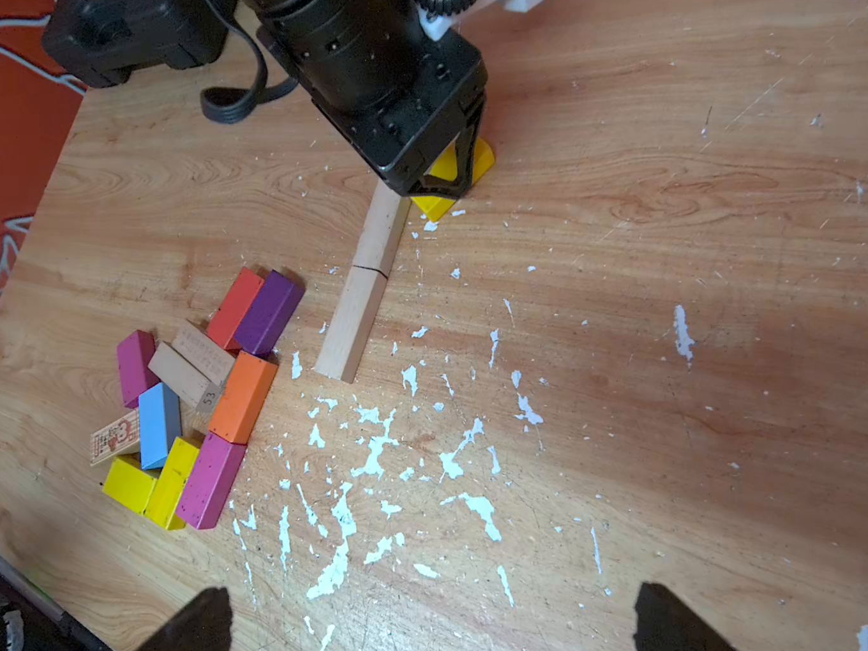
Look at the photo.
1. When adding a border on one side to centre the orange block at 249,383, which side is left without a border, left or right?
right
2. If the yellow block at 181,458 slid a bit leftward in the camera's view, would the room between it and the gripper become smaller or larger?
larger
